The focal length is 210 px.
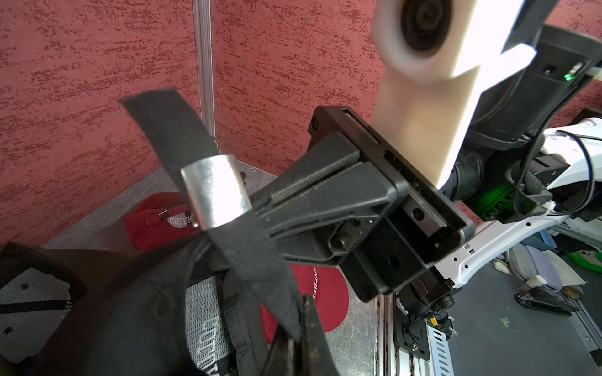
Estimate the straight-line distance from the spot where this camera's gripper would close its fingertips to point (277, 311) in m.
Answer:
0.028

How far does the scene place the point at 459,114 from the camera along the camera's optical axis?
3.15 inches

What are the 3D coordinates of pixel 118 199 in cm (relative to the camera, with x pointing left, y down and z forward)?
(47.1, 3.2, 55.0)

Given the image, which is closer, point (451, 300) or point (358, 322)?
point (451, 300)

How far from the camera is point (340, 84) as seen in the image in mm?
597

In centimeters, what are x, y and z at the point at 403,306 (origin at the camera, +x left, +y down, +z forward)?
(-23.7, 25.4, 47.8)

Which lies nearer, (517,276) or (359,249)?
(359,249)

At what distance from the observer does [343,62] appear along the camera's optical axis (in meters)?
0.567

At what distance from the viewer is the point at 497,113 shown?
126mm

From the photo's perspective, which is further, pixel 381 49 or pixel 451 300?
pixel 451 300

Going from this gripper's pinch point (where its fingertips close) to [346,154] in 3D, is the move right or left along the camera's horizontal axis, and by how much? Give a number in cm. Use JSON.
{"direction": "right", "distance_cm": 2.4}

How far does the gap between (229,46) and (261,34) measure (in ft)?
0.383

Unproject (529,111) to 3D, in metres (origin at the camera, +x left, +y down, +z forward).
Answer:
(-0.135, -0.041, 0.123)

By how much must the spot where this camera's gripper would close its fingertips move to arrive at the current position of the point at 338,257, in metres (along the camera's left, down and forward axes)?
(-0.024, -0.009, 0.036)

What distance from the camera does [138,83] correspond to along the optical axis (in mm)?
511

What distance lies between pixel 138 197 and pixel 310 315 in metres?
0.655

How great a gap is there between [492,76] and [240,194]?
0.095 metres

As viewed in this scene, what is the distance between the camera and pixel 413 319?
46.4cm

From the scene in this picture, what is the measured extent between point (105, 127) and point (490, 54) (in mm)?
646

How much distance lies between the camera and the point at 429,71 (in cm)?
7.4

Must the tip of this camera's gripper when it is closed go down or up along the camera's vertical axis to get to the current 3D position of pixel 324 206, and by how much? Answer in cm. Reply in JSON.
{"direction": "up", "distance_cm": 4.3}

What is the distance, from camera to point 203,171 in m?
0.070

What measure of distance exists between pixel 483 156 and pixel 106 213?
713 millimetres

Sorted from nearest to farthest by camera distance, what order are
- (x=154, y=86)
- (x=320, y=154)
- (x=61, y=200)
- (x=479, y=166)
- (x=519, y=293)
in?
(x=320, y=154), (x=479, y=166), (x=61, y=200), (x=154, y=86), (x=519, y=293)

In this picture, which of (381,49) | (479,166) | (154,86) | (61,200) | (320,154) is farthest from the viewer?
(154,86)

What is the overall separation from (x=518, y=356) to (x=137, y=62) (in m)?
1.071

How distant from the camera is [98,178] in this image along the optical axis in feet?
1.631
